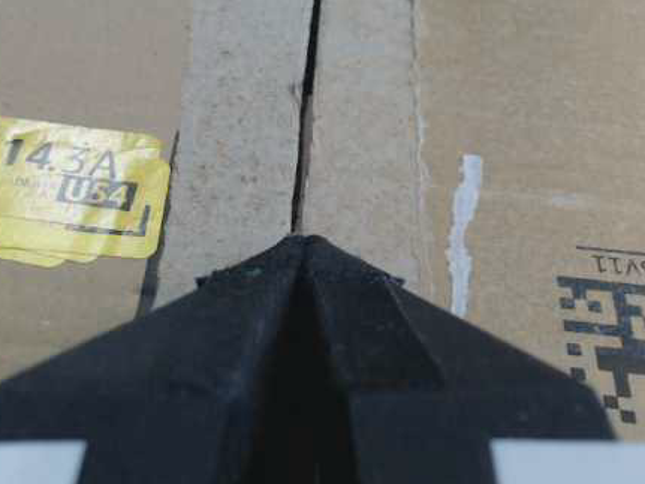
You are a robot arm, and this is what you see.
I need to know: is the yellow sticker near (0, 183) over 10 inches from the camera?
No

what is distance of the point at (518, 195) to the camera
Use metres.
Along the camera's viewing axis, the point at (518, 195) is 0.195 metres out.

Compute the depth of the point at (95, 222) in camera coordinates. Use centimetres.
The point at (95, 222) has a depth from the camera of 17.7 centimetres.

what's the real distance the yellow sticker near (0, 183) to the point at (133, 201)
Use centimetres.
The actual distance between the yellow sticker near (0, 183) and the point at (133, 201) is close to 2.5 centimetres.

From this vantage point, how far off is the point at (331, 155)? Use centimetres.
In camera coordinates, the point at (331, 155) has a depth of 19.5 centimetres.

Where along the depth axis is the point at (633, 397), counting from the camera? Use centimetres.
The point at (633, 397) has a depth from the camera of 17.9 centimetres.

